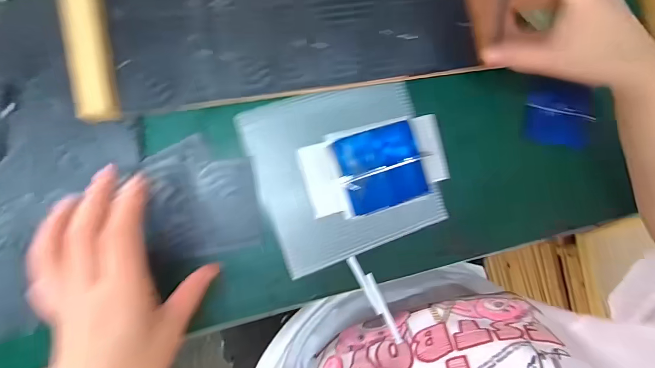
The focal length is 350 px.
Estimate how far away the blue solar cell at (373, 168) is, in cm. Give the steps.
Endpoints: (340, 180), (420, 154)
Physical span ≈ 7.9 cm
Apparent span = √((420 − 340)² + (180 − 154)²) = 84 px
Distance = focal length × physical span ÷ apparent span = 350 × 7.9 ÷ 84 = 32.9 cm
